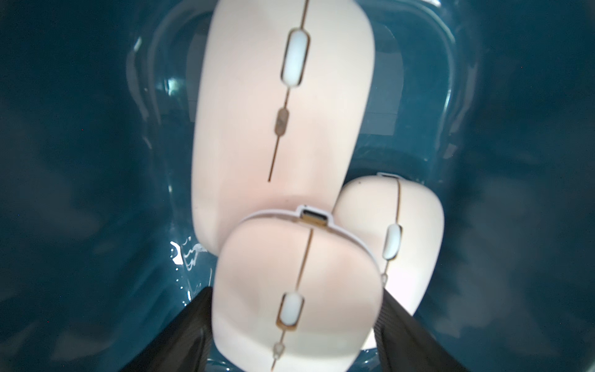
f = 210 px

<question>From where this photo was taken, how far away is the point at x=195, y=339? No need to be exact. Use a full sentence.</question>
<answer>From where the picture was taken, the point at x=195, y=339 is about 78 millimetres away.</answer>
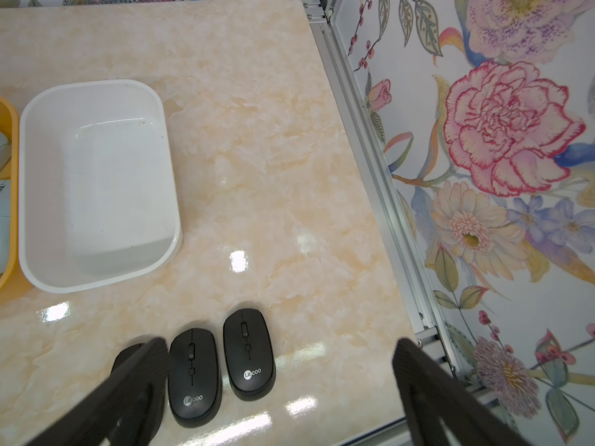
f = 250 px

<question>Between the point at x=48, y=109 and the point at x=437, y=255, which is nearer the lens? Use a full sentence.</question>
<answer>Of the point at x=437, y=255 and the point at x=48, y=109, nearest the camera position is the point at x=48, y=109.</answer>
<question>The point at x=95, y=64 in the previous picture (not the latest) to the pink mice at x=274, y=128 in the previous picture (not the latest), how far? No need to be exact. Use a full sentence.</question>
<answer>A straight line from the point at x=95, y=64 in the previous picture (not the latest) to the pink mice at x=274, y=128 in the previous picture (not the latest) would be 59 millimetres long.</answer>
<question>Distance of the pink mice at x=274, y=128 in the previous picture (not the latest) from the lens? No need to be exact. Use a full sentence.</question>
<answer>The camera sees the pink mice at x=274, y=128 in the previous picture (not the latest) at a depth of 69 millimetres.</answer>
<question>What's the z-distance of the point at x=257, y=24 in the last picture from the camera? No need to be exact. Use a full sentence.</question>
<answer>From the lens, the point at x=257, y=24 in the last picture is about 464 millimetres away.</answer>
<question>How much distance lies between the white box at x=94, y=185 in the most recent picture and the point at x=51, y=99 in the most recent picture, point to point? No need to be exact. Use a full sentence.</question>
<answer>In the real scene, the white box at x=94, y=185 in the most recent picture and the point at x=51, y=99 in the most recent picture are separated by 110 millimetres, point to point.</answer>
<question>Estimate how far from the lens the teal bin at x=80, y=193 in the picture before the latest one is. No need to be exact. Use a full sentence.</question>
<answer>In camera coordinates, the teal bin at x=80, y=193 in the picture before the latest one has a depth of 66 millimetres.</answer>
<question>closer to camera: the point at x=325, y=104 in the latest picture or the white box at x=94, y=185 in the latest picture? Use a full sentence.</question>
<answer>Between the point at x=325, y=104 in the latest picture and the white box at x=94, y=185 in the latest picture, the one more in the foreground is the white box at x=94, y=185 in the latest picture.</answer>
